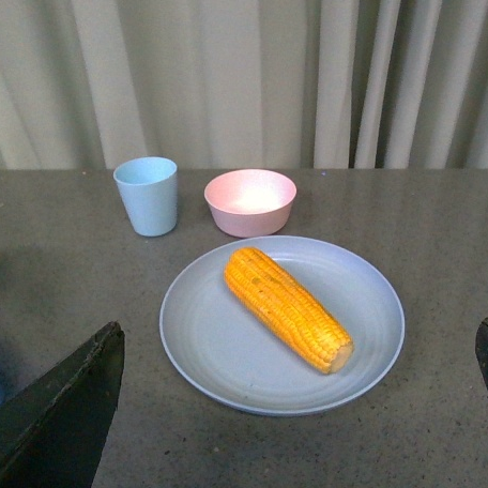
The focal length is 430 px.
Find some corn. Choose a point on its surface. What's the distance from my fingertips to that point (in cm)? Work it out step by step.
Where the fingertips would meet: pixel (297, 331), depth: about 10.0 cm
Corn: pixel (290, 307), depth: about 36.8 cm
Ahead = object depth - fingertip depth = 36.8 - 10.0 = 26.8 cm
Right of the fingertips: about 1.5 cm
Down from the fingertips: about 3.9 cm
Total distance = sqrt(ahead^2 + right^2 + down^2) = sqrt(26.8^2 + 1.5^2 + 3.9^2) = 27.1 cm
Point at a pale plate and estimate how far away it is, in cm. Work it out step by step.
Pixel: (199, 349)
Opposite edges: (158, 325), (406, 325)
Apparent span = 406 - 158 = 248 px
Actual span: about 21.7 cm
Depth = focal length * actual span / apparent span = 430 * 21.7 / 248 = 37.6 cm
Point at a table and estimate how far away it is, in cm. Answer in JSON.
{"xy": [478, 264], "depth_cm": 49.4}
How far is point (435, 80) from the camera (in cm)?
64.2
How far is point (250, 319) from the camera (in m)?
0.414
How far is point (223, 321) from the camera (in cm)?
41.1
